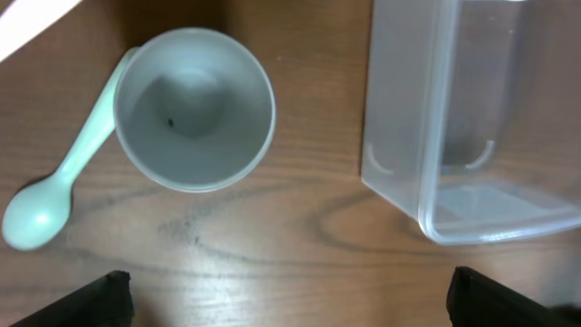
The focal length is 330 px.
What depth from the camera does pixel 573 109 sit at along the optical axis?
371 mm

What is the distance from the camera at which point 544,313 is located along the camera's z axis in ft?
0.216

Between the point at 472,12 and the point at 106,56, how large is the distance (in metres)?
0.303

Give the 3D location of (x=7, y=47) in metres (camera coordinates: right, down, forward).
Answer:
(-0.168, -0.069, 0.190)

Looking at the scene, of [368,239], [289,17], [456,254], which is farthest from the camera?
[456,254]

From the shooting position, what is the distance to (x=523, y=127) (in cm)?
35.0

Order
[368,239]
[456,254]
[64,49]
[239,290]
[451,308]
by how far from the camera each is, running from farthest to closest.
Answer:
[456,254] → [368,239] → [239,290] → [64,49] → [451,308]

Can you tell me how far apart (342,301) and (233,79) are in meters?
0.239

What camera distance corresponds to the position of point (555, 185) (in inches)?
15.34

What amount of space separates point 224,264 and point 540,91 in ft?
1.192

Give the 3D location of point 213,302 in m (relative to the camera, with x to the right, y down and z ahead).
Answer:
(-0.066, 0.119, 0.274)

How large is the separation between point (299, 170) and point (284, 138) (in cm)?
3.1

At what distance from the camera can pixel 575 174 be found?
0.398m

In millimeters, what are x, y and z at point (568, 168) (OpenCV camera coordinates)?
(329, 6, 391)

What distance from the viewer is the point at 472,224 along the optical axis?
23.4 centimetres

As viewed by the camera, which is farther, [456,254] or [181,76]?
[456,254]

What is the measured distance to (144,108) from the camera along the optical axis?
0.622 ft

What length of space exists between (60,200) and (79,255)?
0.045 m

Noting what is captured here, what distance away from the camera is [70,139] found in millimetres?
213

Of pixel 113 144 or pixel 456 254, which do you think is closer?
pixel 113 144

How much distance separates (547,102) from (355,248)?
26.1 cm

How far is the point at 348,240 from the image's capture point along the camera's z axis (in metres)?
0.307

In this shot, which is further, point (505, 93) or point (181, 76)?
point (505, 93)
